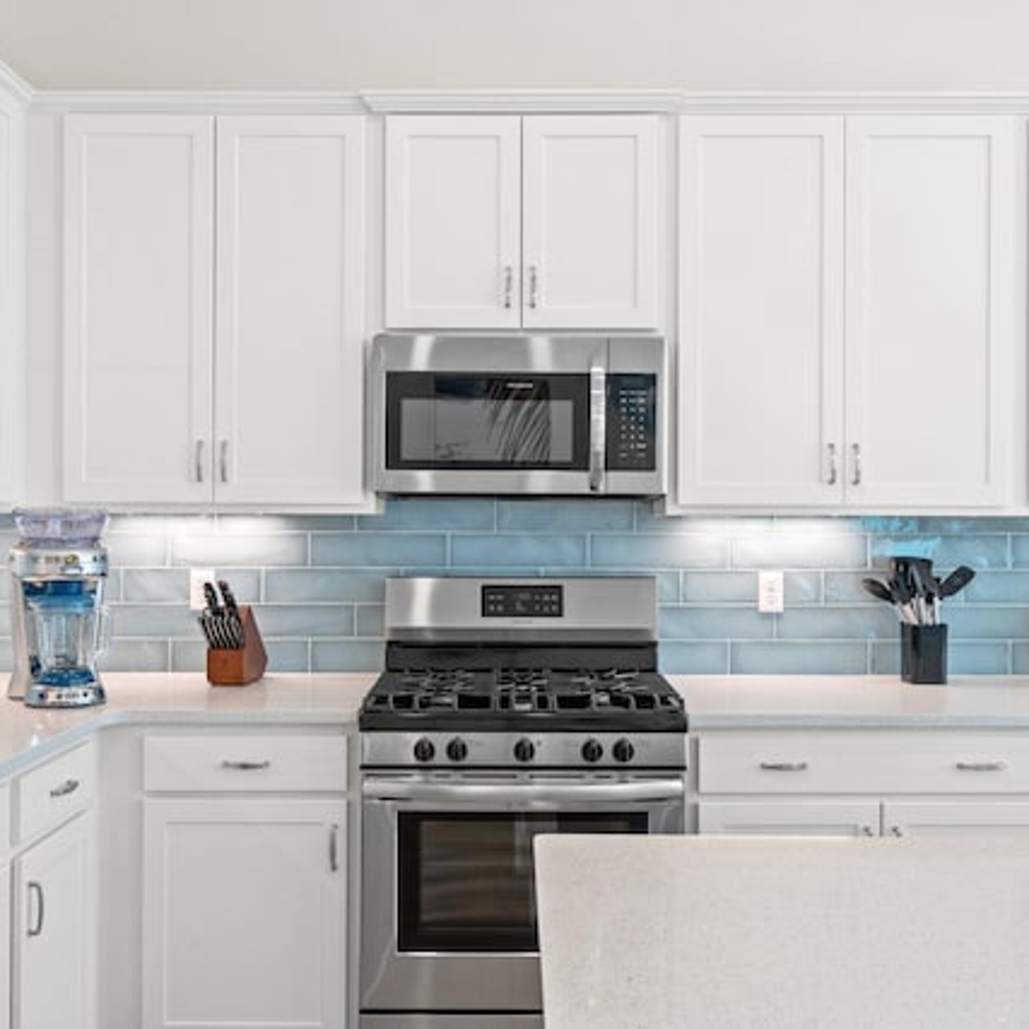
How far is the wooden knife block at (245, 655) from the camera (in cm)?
324.6
